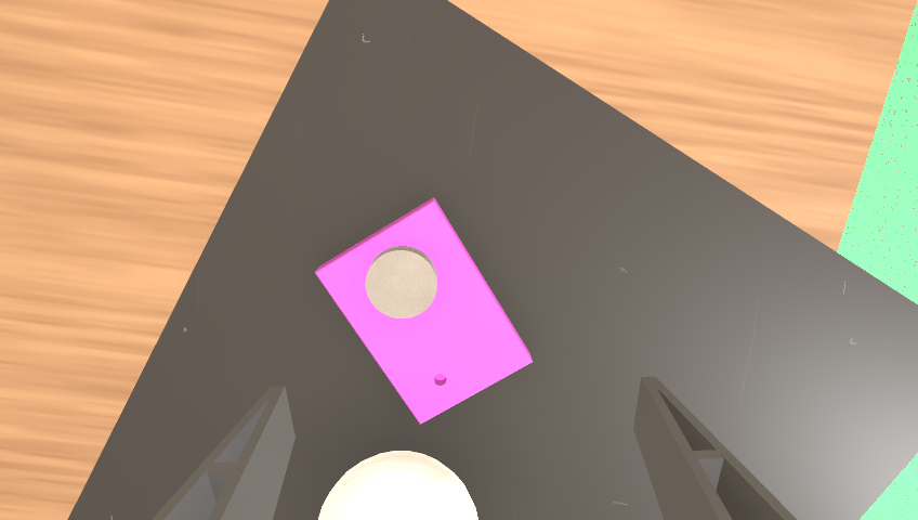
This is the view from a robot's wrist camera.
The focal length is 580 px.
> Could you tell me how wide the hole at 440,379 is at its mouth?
5 millimetres
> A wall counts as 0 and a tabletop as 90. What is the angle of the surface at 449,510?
25°
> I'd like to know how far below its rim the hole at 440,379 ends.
5 millimetres
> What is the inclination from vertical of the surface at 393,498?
27°
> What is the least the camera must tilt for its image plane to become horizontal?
15°
